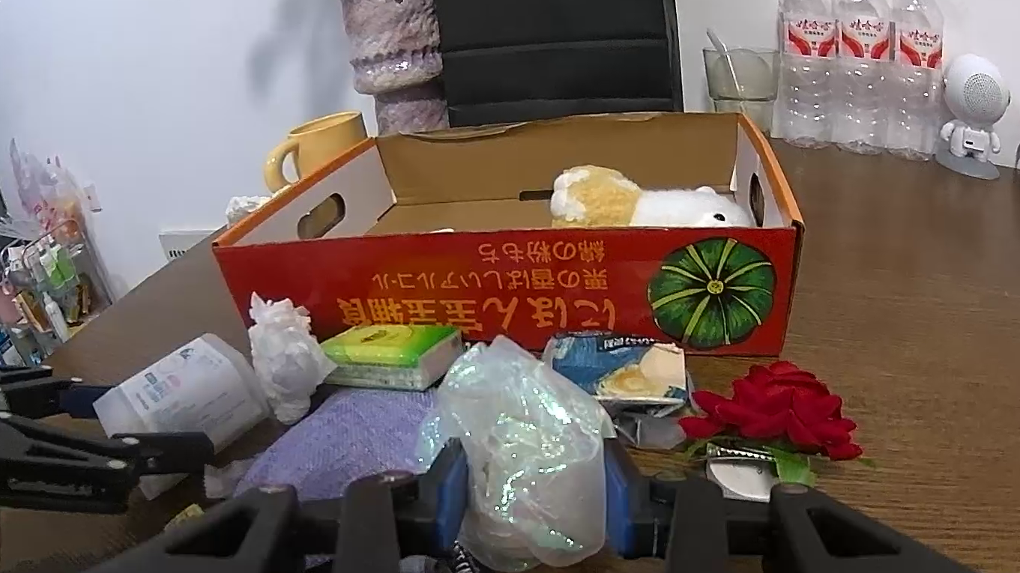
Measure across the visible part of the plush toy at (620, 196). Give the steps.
Actual size ≈ 10.5 cm
Edges: (552, 196), (726, 196)
Size in the image = 726 - 552 = 174 px
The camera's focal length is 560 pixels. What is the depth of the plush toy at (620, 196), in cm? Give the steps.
Depth = focal length · actual size / size in the image = 560 · 10.5 / 174 = 33.8 cm
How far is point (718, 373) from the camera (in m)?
0.258
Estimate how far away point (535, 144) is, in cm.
45.9
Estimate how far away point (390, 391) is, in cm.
25.3
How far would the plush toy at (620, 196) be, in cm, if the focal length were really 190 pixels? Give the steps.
Depth = focal length · actual size / size in the image = 190 · 10.5 / 174 = 11.5 cm
